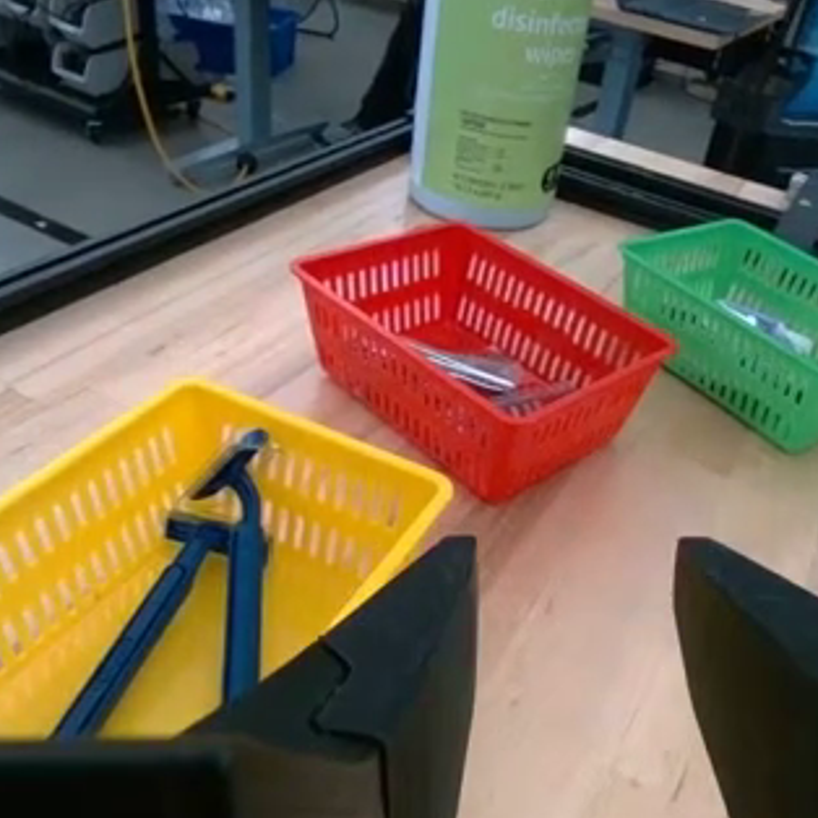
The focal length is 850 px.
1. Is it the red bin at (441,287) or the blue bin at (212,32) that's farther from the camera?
the blue bin
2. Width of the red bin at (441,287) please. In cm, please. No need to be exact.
16 cm
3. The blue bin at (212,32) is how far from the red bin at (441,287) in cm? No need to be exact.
304 cm
